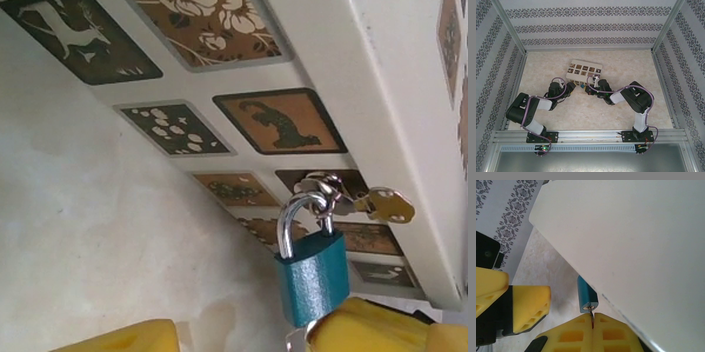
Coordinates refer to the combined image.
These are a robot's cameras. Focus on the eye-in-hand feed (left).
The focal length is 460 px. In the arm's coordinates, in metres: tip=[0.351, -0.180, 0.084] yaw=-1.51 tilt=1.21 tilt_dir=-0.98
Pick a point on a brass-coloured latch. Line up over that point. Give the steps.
Brass-coloured latch: at (383, 204)
Going straight down, the gripper lands at: (61, 307)
Error right in the image ≈ 0.056 m
Error up in the image ≈ 0.028 m
Image right, in the arm's axes = (cos(yaw), sin(yaw)) = (cos(-1.51), sin(-1.51)) = (0.061, -0.998)
Image up, in the arm's axes = (-sin(yaw), cos(yaw)) = (0.998, 0.061)
Move = error right · image right + error up · image up = 0.056 · (0.061, -0.998) + 0.028 · (0.998, 0.061) = (0.031, -0.054) m
Goal = tip + move = (0.351, -0.180) + (0.031, -0.054) = (0.382, -0.234) m
Length of the move = √(0.031² + (-0.054)²) = 0.062 m
Lined up already (within 0.02 m)? 0.062 ≥ 0.02, so no
